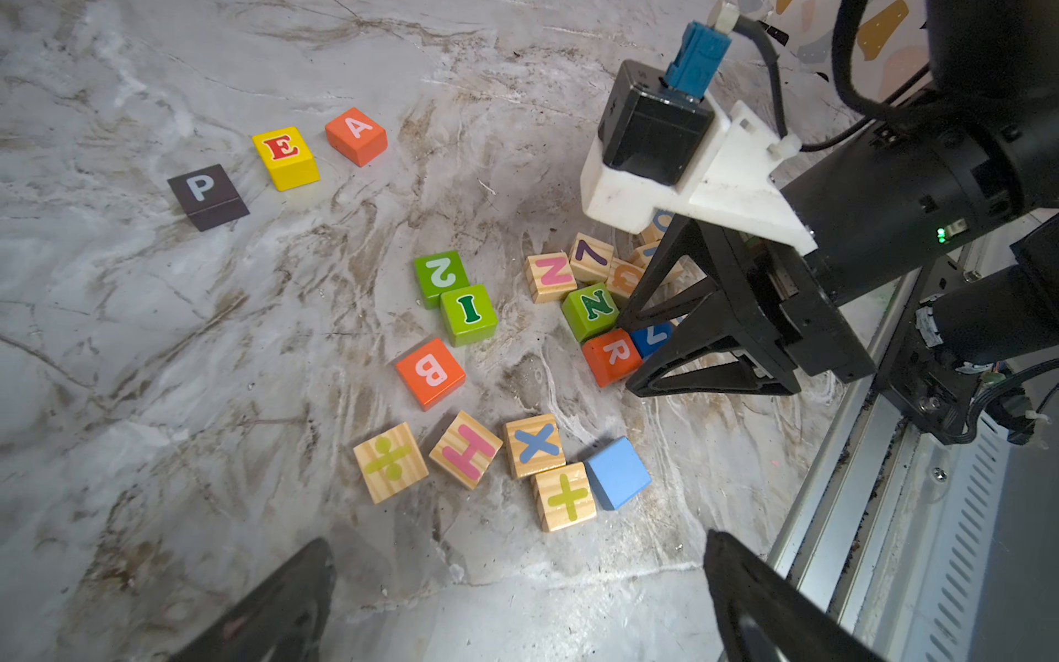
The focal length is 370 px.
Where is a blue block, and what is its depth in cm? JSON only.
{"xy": [619, 476], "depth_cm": 21.8}
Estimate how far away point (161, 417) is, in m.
0.192
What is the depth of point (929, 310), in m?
0.334
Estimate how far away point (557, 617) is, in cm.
19.9
